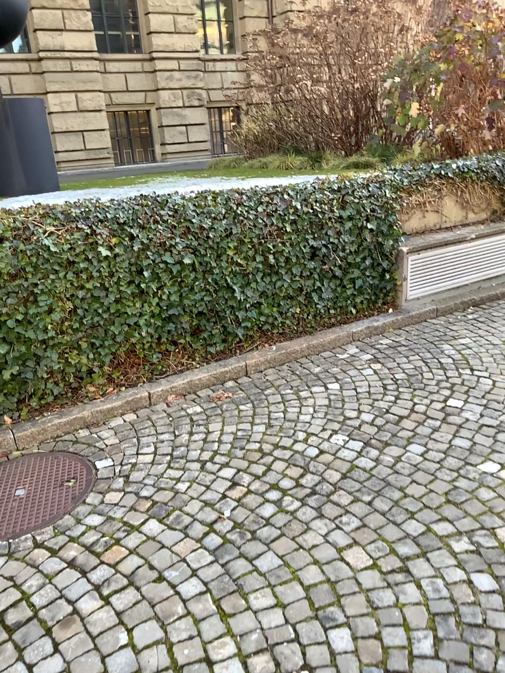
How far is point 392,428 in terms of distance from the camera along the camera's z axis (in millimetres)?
3137

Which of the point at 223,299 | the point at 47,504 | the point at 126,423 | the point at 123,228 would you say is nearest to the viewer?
the point at 47,504

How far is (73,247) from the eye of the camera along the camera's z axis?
3426mm

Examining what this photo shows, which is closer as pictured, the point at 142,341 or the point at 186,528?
the point at 186,528

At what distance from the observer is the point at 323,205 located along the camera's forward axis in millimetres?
4441

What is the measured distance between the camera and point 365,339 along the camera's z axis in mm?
4398

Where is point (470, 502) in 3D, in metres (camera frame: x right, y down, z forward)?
(0.98, 0.77, 2.48)

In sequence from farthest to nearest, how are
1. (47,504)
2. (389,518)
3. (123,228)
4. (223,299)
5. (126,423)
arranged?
(223,299) → (123,228) → (126,423) → (47,504) → (389,518)

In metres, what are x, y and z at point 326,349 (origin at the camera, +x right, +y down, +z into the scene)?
(0.57, 0.16, 4.23)

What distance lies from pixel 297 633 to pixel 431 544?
0.69m

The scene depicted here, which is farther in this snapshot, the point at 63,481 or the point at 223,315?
the point at 223,315

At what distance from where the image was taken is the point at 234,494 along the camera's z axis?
8.68 feet

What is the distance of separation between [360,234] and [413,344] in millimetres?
1039

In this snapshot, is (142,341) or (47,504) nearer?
(47,504)

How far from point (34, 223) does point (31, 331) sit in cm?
66

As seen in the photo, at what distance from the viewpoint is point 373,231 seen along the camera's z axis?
4.70 m

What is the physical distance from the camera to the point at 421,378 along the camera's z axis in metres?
3.72

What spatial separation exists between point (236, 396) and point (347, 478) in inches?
42.7

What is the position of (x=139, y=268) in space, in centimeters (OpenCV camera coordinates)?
(-73, -40, 365)

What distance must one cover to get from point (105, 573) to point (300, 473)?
103cm

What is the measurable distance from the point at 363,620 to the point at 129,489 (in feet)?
4.27

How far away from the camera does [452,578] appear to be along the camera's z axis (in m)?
2.06

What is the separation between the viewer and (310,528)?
93.7 inches
